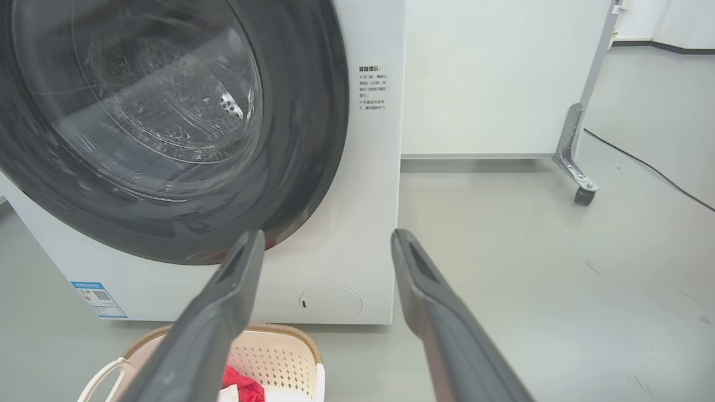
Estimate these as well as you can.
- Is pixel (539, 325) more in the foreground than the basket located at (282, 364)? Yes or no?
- no
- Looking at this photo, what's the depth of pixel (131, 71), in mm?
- 406 mm
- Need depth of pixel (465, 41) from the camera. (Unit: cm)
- 85.8 cm
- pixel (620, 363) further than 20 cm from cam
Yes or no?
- yes
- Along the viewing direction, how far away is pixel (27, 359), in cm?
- 54.0 cm
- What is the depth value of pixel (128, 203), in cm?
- 43.5 cm
